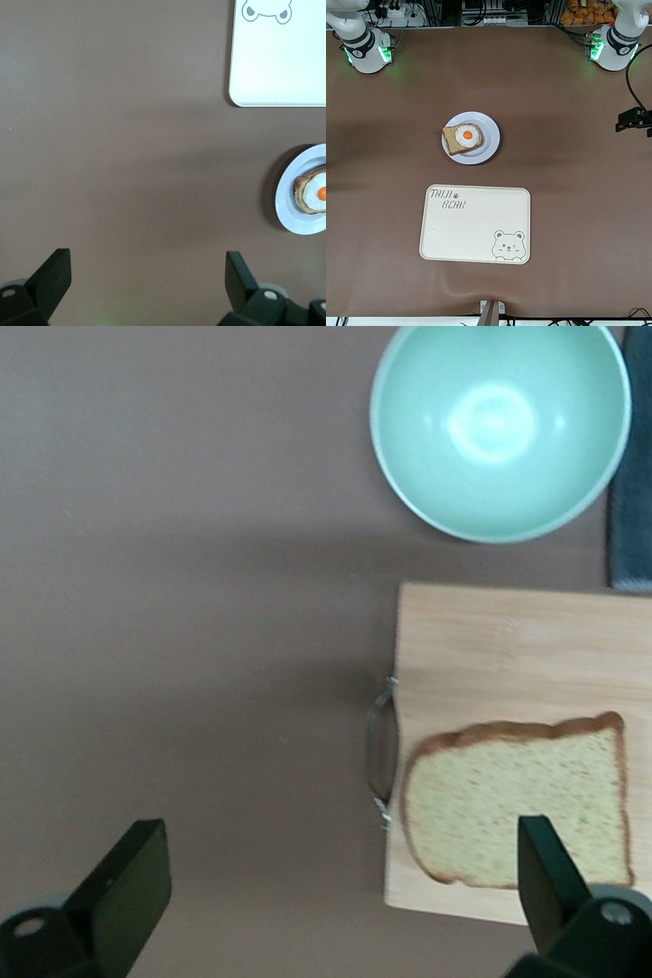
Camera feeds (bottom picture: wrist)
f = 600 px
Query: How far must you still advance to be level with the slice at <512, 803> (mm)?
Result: 211 millimeters
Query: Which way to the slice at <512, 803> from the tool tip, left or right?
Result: Right
